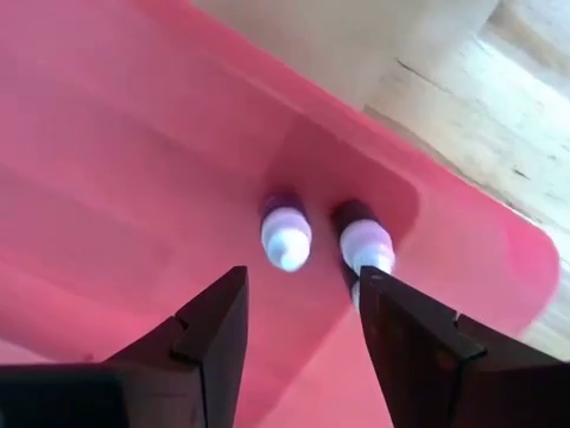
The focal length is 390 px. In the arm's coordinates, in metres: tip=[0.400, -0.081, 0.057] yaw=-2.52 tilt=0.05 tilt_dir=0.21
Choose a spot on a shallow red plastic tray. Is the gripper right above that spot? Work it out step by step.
Shallow red plastic tray: at (100, 128)
Where the gripper would land: (304, 255)
Offset right in the picture ≈ -0.081 m
Offset up in the picture ≈ 0.035 m
Picture right, in the arm's axes = (cos(yaw), sin(yaw)) = (cos(-2.52), sin(-2.52)) = (-0.813, -0.582)
Picture up, in the arm's axes = (-sin(yaw), cos(yaw)) = (0.582, -0.813)
Move = offset right * picture right + offset up * picture up = -0.081 * (-0.813, -0.582) + 0.035 * (0.582, -0.813) = (0.086, 0.019) m
Target = tip + move = (0.400, -0.081) + (0.086, 0.019) = (0.486, -0.062) m
Distance to move = sqrt(0.086^2 + 0.019^2) = 0.088 m
Lined up (within 0.02 m)? 0.088 >= 0.02, so no
